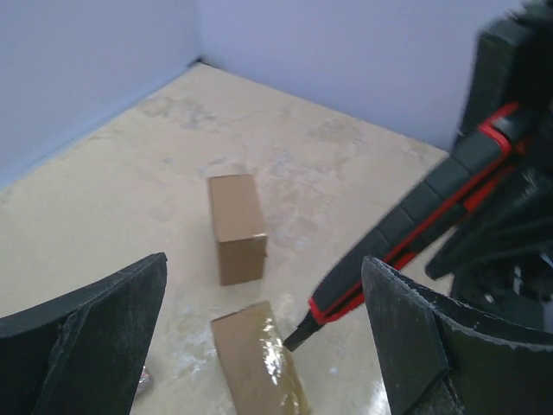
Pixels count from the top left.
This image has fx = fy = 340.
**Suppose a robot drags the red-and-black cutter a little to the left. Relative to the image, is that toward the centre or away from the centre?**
toward the centre

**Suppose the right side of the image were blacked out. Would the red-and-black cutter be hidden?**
yes

